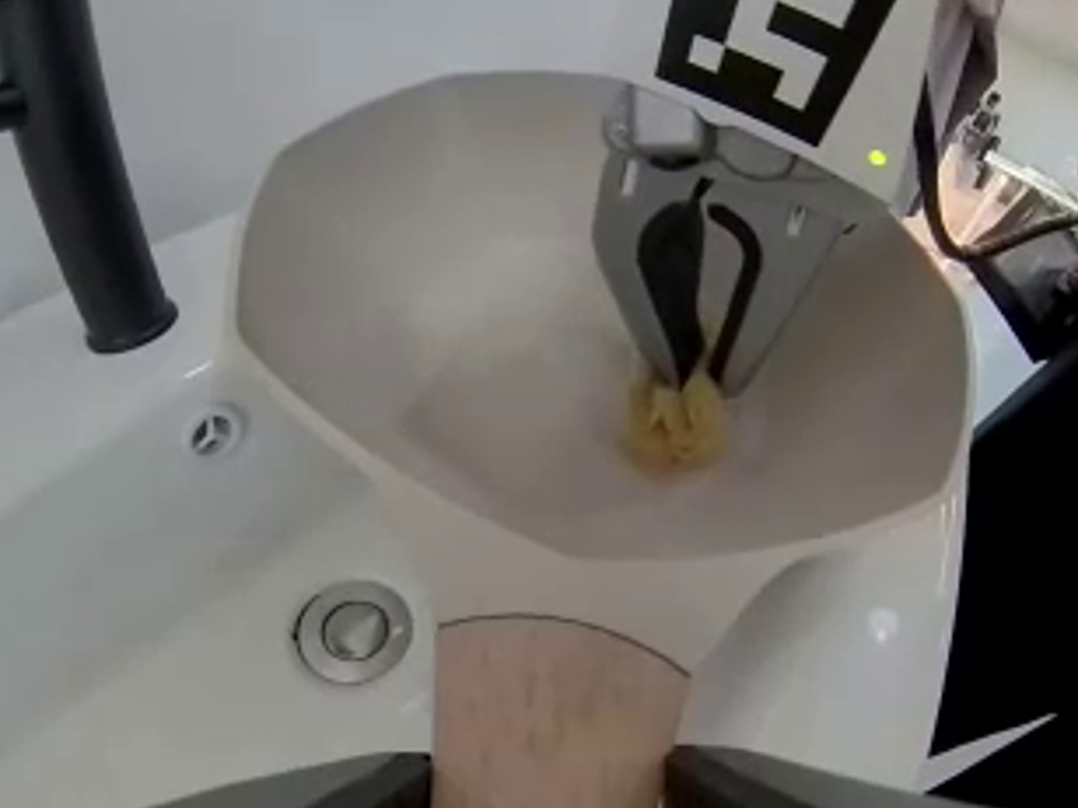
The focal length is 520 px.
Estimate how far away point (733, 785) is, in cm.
7.4
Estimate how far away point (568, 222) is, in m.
0.307
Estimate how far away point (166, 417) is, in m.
0.199
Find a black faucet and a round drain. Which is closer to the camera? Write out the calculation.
Black faucet: at (96, 232), depth ≈ 16.6 cm
Round drain: at (351, 634), depth ≈ 25.7 cm
Comparison: 16.6 < 25.7
Answer: black faucet
